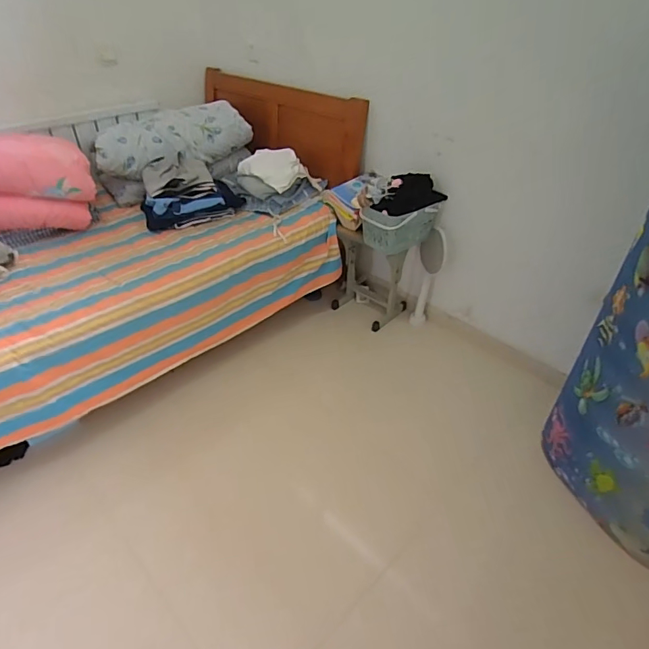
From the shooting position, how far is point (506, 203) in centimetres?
176.4

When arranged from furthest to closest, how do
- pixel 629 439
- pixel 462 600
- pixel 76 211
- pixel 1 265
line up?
1. pixel 76 211
2. pixel 1 265
3. pixel 462 600
4. pixel 629 439

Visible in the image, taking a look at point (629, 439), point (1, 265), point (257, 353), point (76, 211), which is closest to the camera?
point (629, 439)

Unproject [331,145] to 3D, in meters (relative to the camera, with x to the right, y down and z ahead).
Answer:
(0.034, -0.888, 2.255)

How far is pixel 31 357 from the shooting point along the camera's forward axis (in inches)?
57.30

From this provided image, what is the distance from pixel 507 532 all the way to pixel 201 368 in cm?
142.1

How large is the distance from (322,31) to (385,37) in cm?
35.7

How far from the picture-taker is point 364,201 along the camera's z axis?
5.953 feet

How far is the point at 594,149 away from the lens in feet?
4.552

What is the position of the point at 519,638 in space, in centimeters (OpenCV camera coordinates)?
(61.8, 99.4, 143.7)

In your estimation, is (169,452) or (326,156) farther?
(326,156)

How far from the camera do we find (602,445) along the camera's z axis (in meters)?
1.363

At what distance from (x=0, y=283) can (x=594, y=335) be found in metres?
2.090

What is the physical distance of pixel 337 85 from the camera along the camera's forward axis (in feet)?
6.859

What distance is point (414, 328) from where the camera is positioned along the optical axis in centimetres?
235.4

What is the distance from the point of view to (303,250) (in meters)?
2.126

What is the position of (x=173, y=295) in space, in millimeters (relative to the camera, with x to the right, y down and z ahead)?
(-583, -111, 1751)

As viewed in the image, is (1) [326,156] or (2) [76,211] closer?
(2) [76,211]

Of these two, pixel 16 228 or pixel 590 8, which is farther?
pixel 16 228

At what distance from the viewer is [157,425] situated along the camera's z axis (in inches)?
79.10

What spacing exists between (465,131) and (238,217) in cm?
111.5

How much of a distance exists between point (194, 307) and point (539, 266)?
4.597 feet

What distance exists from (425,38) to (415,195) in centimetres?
55.9
